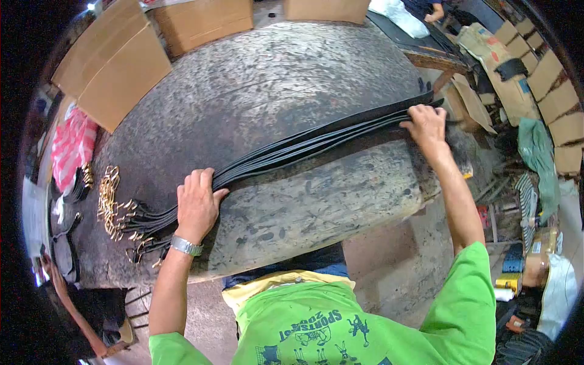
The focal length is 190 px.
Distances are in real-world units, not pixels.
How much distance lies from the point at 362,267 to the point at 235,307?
2.933ft

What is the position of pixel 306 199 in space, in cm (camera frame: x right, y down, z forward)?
(-0.4, 2.3, 38.6)

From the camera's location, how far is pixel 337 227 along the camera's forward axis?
37.7cm

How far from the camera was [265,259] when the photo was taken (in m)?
0.357

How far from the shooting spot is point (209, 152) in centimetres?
38.9

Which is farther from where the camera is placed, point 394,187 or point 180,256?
point 394,187

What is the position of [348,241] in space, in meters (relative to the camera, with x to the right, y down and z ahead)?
(0.246, 0.332, 1.123)

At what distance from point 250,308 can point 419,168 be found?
1.836 ft

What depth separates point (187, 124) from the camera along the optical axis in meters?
0.394

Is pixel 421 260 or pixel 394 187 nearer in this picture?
pixel 394 187

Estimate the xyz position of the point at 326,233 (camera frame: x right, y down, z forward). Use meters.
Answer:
(0.035, 0.092, 0.372)

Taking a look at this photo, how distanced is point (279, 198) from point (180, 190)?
211 millimetres

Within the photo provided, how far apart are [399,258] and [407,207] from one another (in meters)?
0.921

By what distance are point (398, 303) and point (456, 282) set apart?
3.770 ft

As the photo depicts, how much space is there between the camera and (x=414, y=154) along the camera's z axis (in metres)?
0.430

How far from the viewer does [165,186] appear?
35.3 centimetres

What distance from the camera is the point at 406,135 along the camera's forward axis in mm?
438

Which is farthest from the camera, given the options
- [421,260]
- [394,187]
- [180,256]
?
[421,260]

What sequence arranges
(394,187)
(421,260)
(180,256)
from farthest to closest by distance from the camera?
1. (421,260)
2. (394,187)
3. (180,256)

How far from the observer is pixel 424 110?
1.186ft

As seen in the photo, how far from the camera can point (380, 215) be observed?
1.279 feet

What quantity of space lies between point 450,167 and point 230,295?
606 mm
